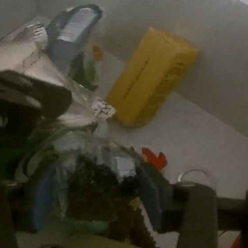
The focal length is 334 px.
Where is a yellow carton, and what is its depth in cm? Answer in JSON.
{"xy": [152, 77], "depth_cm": 22.6}
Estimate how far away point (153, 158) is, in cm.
23.3
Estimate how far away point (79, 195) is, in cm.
12.9
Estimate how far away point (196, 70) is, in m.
0.251
